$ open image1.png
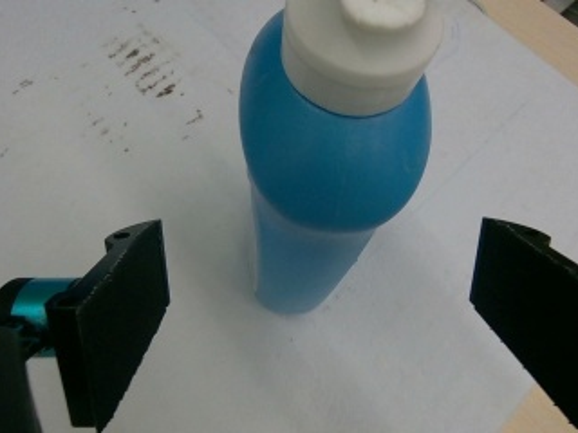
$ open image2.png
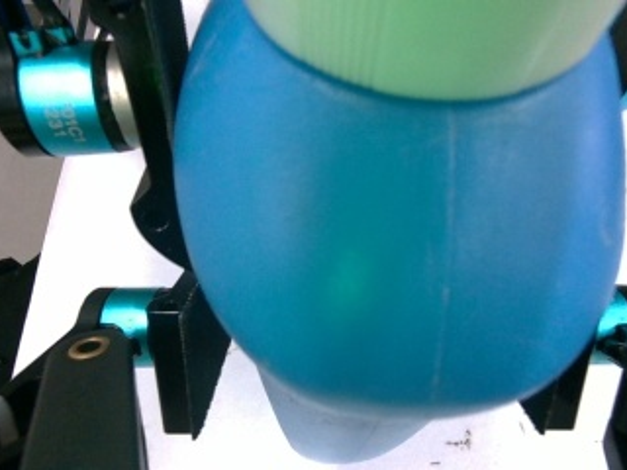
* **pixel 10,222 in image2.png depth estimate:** 73.8 centimeters.
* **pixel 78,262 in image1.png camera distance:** 23.8 centimeters.
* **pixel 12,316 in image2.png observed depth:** 32.0 centimeters.
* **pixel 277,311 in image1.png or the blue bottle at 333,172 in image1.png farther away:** Pixel 277,311 in image1.png.
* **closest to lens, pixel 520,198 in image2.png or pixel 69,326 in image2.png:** Pixel 520,198 in image2.png.
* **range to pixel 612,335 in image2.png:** 7.3 centimeters.
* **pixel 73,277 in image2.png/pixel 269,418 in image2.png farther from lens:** Pixel 73,277 in image2.png.
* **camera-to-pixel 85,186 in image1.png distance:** 25.6 centimeters.
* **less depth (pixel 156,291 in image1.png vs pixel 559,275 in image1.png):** Pixel 559,275 in image1.png.
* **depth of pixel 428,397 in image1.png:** 22.9 centimeters.
